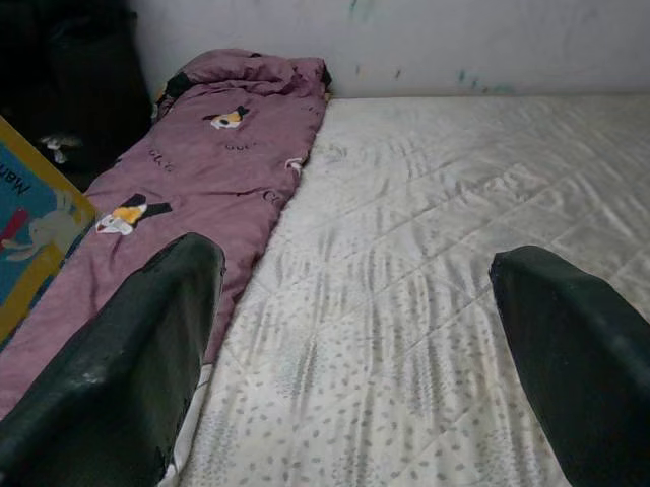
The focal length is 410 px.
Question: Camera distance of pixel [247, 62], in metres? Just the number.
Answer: 1.170

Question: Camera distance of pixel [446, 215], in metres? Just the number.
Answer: 0.718

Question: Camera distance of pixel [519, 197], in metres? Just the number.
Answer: 0.754

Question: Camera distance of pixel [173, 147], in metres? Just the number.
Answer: 0.943

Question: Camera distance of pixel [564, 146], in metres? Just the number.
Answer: 0.914

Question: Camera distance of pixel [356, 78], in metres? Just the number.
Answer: 1.233

